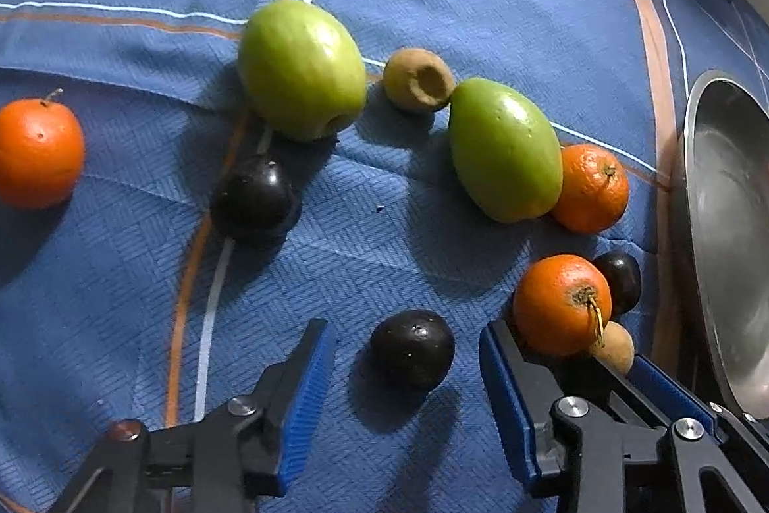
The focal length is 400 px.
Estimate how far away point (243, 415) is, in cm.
7.1
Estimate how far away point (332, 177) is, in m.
0.132
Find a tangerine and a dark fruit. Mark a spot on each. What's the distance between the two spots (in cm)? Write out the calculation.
Tangerine: pixel (562, 301), depth ~ 12.0 cm
Dark fruit: pixel (413, 346), depth ~ 11.3 cm
Gap in the image plane ~ 4.9 cm
Depth gap = 12.0 - 11.3 = 0.7 cm
Distance = sqrt(gap in the image plane**2 + depth gap**2) = sqrt(4.9**2 + 0.7**2) = 4.9 cm
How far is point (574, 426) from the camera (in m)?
0.069
